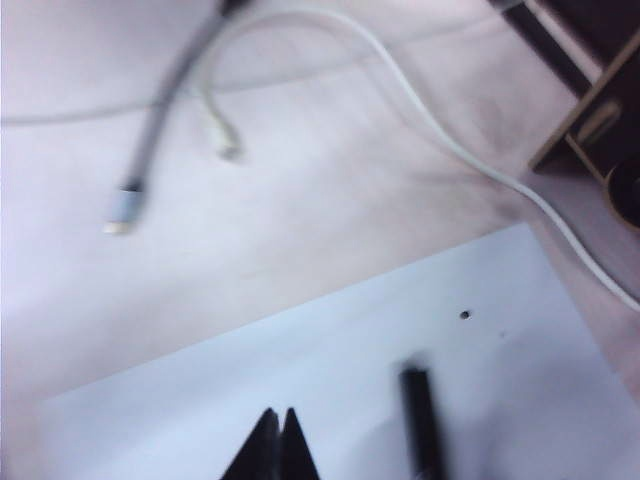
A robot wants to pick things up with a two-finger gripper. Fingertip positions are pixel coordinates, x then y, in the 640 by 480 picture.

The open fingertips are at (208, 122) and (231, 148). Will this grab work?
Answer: No

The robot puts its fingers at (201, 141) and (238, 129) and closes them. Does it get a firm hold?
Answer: Yes

